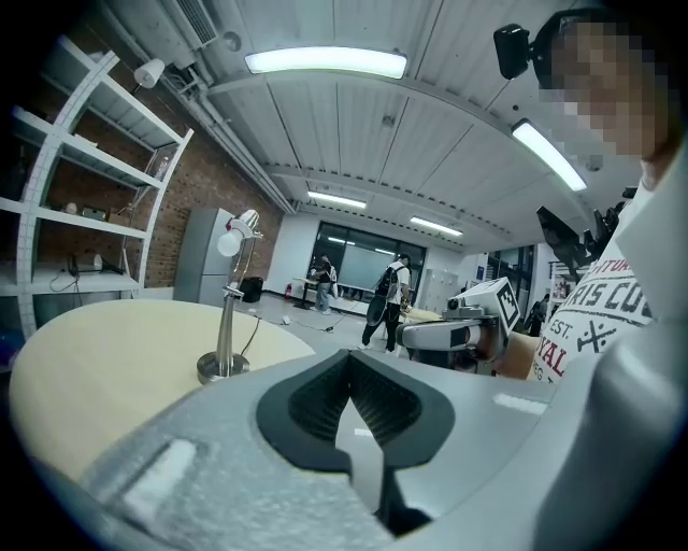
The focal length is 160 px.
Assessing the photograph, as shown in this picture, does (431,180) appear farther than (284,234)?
No

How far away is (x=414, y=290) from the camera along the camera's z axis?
484.0 cm

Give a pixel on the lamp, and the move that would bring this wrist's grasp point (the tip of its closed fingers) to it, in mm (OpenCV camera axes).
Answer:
(226, 322), offset (-298, 68, 226)

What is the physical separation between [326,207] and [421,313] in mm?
3719

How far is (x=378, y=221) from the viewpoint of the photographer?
4.548 metres

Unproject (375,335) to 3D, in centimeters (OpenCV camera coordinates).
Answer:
(64.2, 130.3, 322.1)

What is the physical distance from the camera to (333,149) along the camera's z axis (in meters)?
2.036

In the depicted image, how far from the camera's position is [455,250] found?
457.3 centimetres

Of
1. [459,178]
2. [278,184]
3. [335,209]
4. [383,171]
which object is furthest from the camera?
[335,209]

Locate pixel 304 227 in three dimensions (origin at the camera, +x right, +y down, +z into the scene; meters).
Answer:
(-1.170, -1.321, 4.546)

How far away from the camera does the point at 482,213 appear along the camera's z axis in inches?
96.65

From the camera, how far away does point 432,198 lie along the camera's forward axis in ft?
8.574

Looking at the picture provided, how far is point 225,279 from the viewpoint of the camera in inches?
77.70

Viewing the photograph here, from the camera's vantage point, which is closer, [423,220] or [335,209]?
[423,220]

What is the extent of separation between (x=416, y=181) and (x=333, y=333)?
118.08 inches

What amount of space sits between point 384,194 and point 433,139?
130.6cm

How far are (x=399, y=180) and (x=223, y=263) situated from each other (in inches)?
116.49

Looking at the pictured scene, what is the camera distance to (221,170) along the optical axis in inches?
73.83
